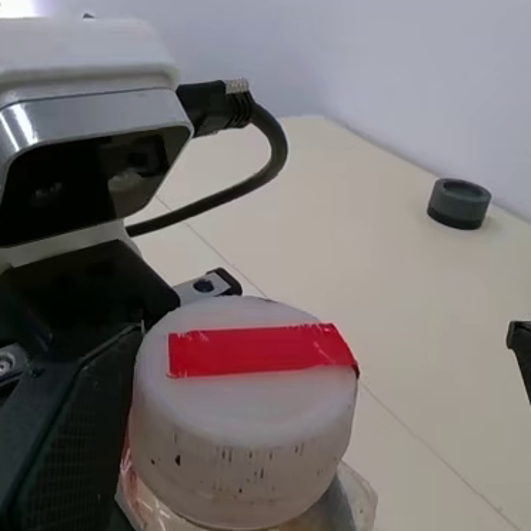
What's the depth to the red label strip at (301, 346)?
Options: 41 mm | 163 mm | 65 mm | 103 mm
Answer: 103 mm
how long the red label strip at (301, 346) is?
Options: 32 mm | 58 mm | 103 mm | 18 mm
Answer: 32 mm
